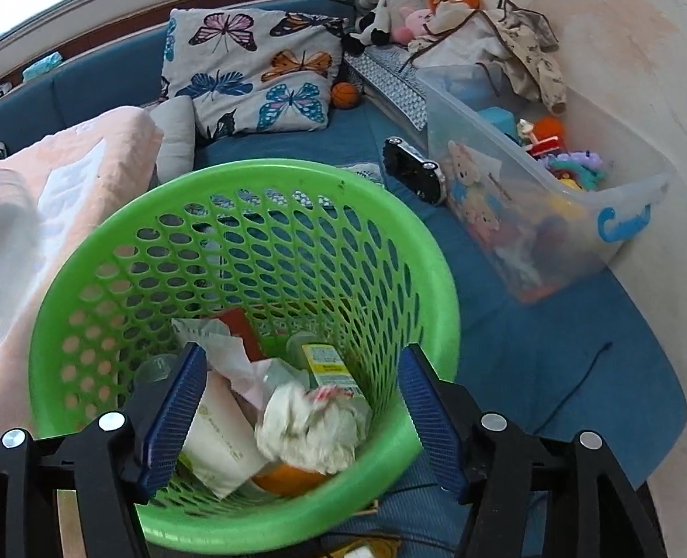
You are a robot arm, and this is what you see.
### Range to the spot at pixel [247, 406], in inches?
Depth: 9.7 in.

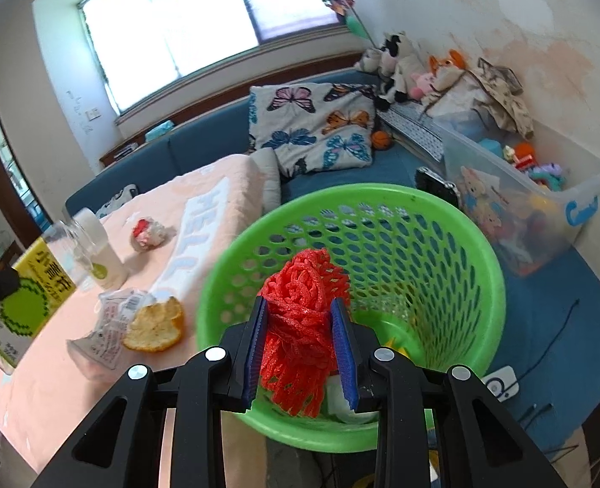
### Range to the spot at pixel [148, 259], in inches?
Depth: 13.8 in.

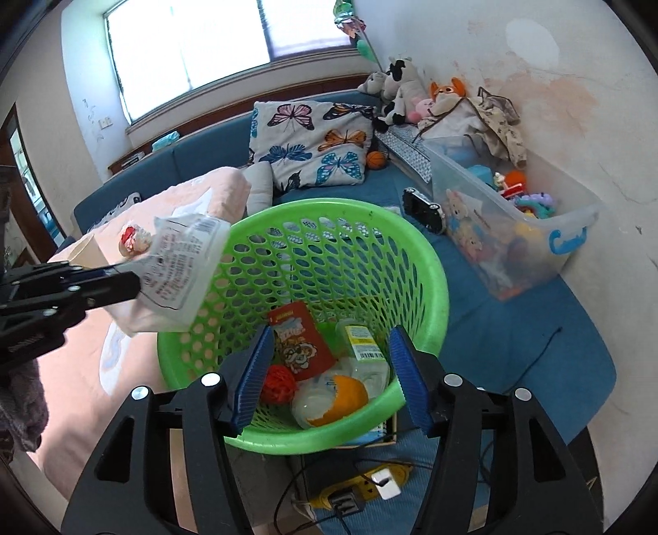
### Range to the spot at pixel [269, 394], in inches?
Depth: 11.0 in.

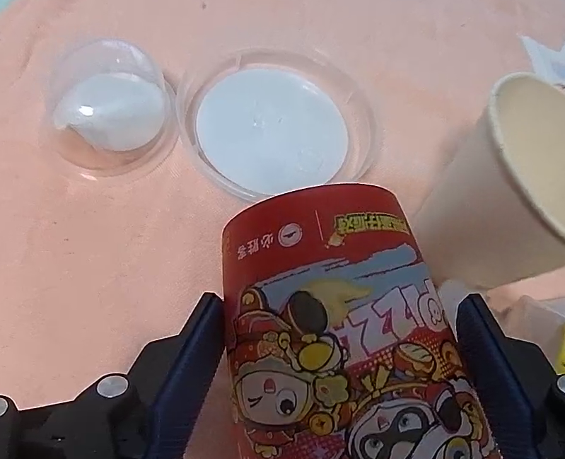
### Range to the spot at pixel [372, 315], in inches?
Depth: 3.7 in.

